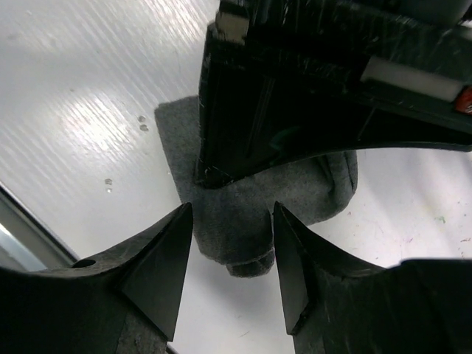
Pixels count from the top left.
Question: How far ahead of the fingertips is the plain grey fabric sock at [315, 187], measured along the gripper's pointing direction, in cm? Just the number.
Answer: 2.7

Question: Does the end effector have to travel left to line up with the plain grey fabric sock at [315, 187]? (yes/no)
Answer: no

